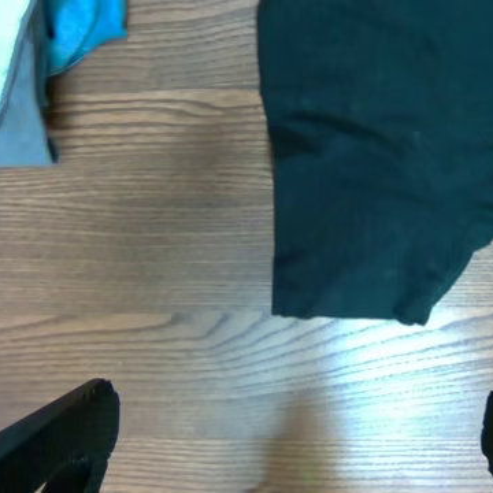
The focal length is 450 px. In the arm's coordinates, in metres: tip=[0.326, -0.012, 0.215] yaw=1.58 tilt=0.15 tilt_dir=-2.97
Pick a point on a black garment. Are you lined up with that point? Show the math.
Black garment: at (484, 121)
Going straight down, the gripper lands at: (311, 197)
Offset right in the image ≈ 0.111 m
Offset up in the image ≈ 0.052 m
Image right, in the arm's axes = (cos(yaw), sin(yaw)) = (cos(1.58), sin(1.58)) = (-0.009, 1.000)
Image up, in the arm's axes = (-sin(yaw), cos(yaw)) = (-1.000, -0.009)
Move = offset right × image right + offset up × image up = 0.111 × (-0.009, 1.000) + 0.052 × (-1.000, -0.009) = (-0.053, 0.111) m
New position = tip + move = (0.326, -0.012) + (-0.053, 0.111) = (0.273, 0.099) m
Length of the move = √((-0.053)² + 0.111²) = 0.123 m
Lined up (within 0.02 m)? 0.123 ≥ 0.02, so no
